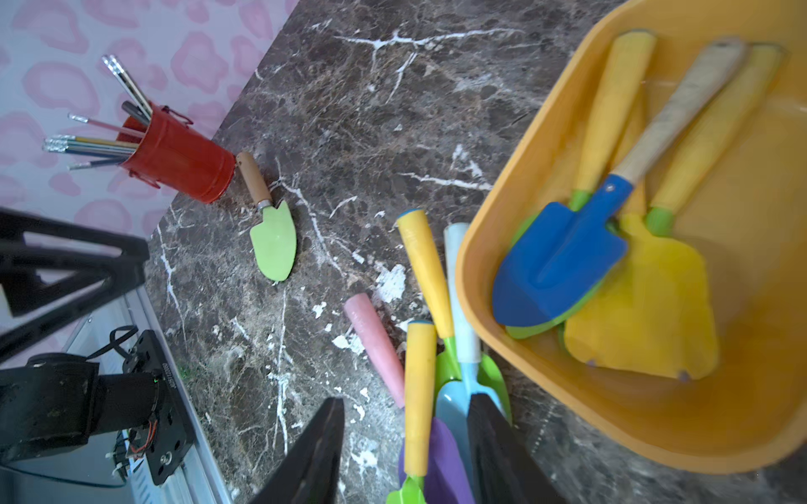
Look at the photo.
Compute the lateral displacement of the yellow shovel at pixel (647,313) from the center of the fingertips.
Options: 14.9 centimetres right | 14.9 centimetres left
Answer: 14.9 centimetres right
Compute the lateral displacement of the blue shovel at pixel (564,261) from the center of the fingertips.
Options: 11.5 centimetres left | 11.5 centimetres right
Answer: 11.5 centimetres right
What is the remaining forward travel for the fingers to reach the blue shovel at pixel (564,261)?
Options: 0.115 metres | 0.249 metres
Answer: 0.115 metres
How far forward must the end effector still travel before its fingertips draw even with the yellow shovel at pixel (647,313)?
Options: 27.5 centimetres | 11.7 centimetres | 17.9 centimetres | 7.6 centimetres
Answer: 7.6 centimetres
